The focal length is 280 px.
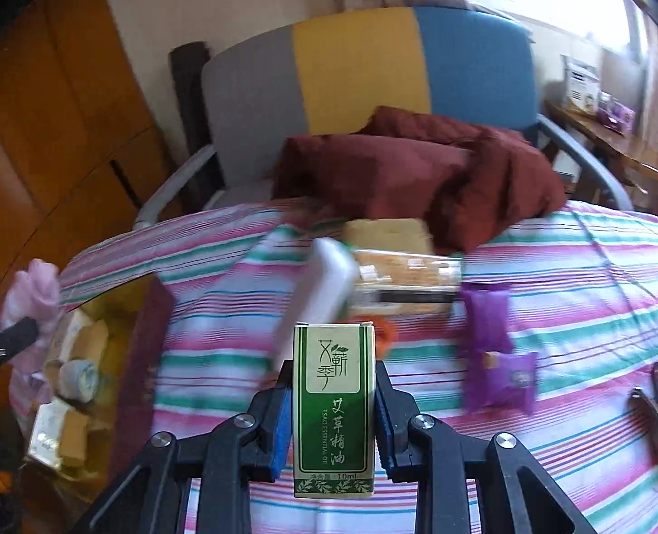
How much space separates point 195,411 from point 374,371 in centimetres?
17.8

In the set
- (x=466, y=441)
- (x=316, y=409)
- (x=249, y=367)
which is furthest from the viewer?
(x=249, y=367)

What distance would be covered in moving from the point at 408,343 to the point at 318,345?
126mm

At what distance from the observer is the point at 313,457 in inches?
3.19

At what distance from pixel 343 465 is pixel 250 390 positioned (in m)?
0.136

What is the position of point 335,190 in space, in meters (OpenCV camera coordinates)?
(0.006, -0.082, 0.292)

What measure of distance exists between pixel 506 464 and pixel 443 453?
1.8 cm

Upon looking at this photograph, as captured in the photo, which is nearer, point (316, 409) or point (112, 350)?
point (316, 409)

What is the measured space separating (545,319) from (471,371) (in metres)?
0.095

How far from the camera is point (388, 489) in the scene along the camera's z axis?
12.3 cm

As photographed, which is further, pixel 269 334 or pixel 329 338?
pixel 269 334

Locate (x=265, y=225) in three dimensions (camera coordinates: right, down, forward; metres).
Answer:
(-0.081, -0.054, 0.352)

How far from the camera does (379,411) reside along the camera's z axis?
82 mm

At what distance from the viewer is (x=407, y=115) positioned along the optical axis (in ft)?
1.432

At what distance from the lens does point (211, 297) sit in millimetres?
279

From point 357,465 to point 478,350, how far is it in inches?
5.47

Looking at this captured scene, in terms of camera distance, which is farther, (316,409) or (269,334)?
(269,334)

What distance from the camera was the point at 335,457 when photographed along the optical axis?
0.081 meters

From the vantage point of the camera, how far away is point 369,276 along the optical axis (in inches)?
7.41

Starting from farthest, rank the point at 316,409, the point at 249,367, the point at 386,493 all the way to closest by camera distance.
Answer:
the point at 249,367 > the point at 386,493 > the point at 316,409

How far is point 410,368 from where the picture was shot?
0.626 feet

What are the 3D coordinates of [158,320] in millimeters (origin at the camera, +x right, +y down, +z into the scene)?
(-181, 53, 252)

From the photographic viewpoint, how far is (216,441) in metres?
0.061
